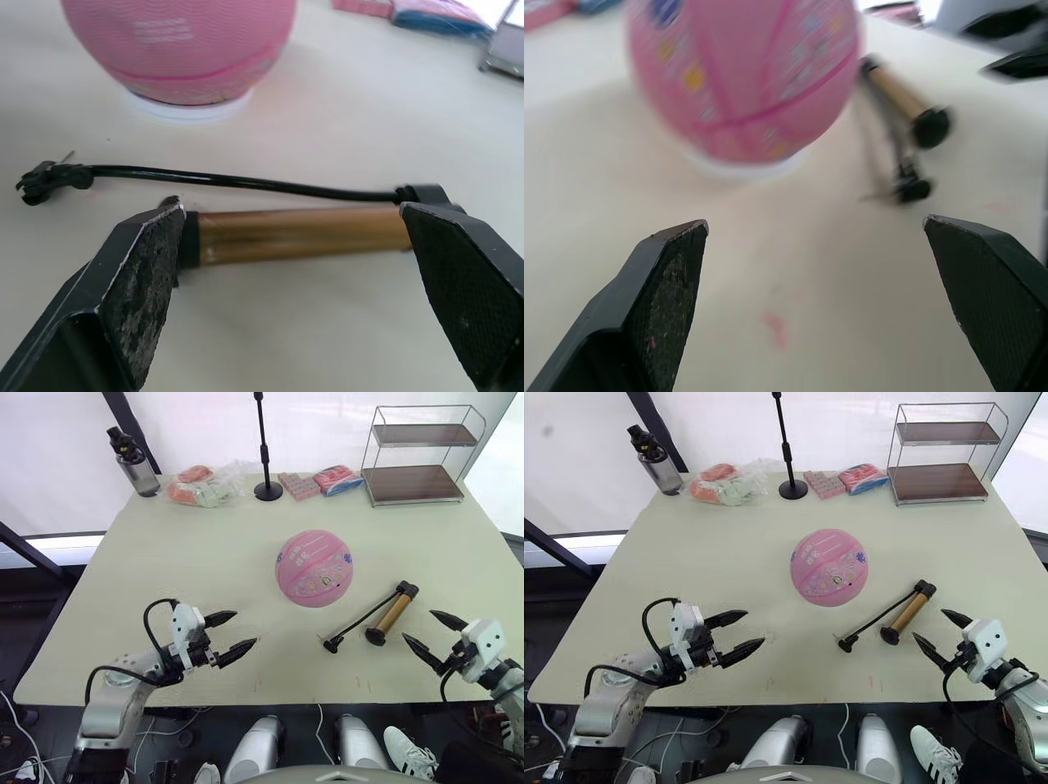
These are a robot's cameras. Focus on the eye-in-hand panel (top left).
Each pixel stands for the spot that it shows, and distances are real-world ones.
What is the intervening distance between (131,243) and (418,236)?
3.00 inches

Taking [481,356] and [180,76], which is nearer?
[481,356]

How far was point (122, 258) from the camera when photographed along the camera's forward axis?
64mm

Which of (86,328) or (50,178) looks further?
(50,178)

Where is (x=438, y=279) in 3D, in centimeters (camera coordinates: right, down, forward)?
(4.5, 2.2, 8.1)

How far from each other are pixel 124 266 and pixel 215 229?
10.6 centimetres

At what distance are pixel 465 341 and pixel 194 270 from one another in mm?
135

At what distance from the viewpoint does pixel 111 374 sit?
60 mm

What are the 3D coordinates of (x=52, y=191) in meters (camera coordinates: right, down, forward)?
(-0.135, -0.001, 0.204)

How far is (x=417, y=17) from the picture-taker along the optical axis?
1.617 ft

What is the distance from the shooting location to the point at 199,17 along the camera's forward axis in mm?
172

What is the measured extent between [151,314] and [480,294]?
0.234ft

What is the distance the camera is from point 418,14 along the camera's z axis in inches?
19.32

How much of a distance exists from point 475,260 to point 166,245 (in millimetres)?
73

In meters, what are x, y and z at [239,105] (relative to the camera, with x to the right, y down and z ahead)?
(-0.021, -0.084, 0.305)

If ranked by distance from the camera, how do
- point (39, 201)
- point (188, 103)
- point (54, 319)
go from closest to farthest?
point (54, 319), point (39, 201), point (188, 103)

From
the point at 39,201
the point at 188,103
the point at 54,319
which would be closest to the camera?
the point at 54,319

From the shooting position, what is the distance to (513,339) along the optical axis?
0.06m

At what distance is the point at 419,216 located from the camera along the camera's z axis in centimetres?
9.0

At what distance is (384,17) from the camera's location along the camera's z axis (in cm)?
54.6

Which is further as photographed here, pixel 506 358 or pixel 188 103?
pixel 188 103

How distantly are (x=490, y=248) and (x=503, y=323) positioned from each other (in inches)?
0.58

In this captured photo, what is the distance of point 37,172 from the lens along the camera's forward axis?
194 mm
